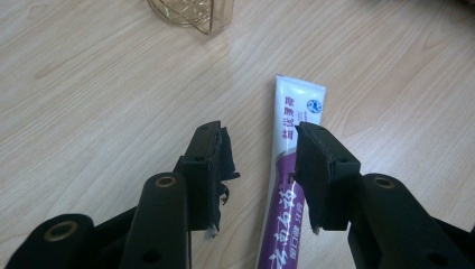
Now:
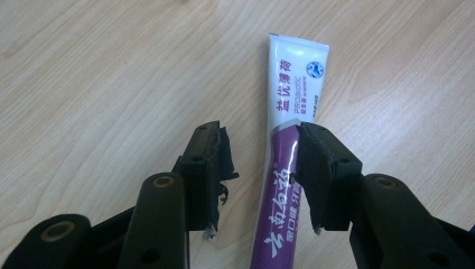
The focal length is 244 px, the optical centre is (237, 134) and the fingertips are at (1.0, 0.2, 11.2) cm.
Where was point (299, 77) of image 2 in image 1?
[301, 112]
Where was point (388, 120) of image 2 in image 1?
[376, 153]
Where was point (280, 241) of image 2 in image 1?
[284, 258]
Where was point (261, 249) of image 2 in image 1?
[266, 265]
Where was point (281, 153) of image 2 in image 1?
[286, 176]
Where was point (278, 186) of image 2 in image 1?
[283, 205]
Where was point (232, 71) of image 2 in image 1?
[241, 103]
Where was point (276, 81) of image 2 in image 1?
[281, 113]
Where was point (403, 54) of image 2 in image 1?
[386, 99]
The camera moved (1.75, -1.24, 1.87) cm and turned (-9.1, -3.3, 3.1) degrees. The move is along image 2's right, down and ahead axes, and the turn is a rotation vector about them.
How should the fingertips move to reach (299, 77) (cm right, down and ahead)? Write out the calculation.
In image 1: (301, 112)
Lens distortion: small
With the camera's turn undone = (301, 112) rotated by (9.1, 3.3, -3.1) degrees = (316, 67)
Parallax in x = 316 - 299 = 17 px
Pixels from centre = 316 - 237 = 79 px
Depth = (focal length * move right - pixels from centre * move ahead) / parallax = (244 * 1.75 - 79 * 1.87) / 17 = (427 - 147.73) / 17 = 279.27 / 17 = 16.4 cm
Right of the camera = (x - centre x) * depth / focal length = (299 - 237) * 16.4 / 244 = 4.2 cm
Down from the camera = (y - centre y) * depth / focal length = (77 - 134) * 16.4 / 244 = -3.8 cm
Offset = (right, down, depth) - fingertips = (4.2, -3.8, 16.4) - (1.0, 0.2, 11.2) = (3.2, -4.0, 5.2) cm
Between the fingers? no
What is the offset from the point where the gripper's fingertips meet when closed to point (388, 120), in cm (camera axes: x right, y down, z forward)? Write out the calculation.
In image 1: (376, 153)
Lens distortion: small
With the camera's turn undone = (376, 153) rotated by (9.1, 3.3, -3.1) degrees = (395, 106)
Parallax in y = 106 - 120 = -14 px
Pixels from centre = 106 - 134 = -28 px
Depth = (focal length * move down - pixels from centre * move ahead) / parallax = (244 * (-1.24) - (-28) * 1.87) / (-14) = (-302.56 - (-52.36)) / (-14) = -250.2 / (-14) = 17.9 cm
Right of the camera = (x - centre x) * depth / focal length = (388 - 237) * 17.9 / 244 = 11.1 cm
Down from the camera = (y - centre y) * depth / focal length = (120 - 134) * 17.9 / 244 = -1.0 cm
Offset = (right, down, depth) - fingertips = (11.1, -1.0, 17.9) - (1.0, 0.2, 11.2) = (10.1, -1.2, 6.7) cm
Between the fingers? no
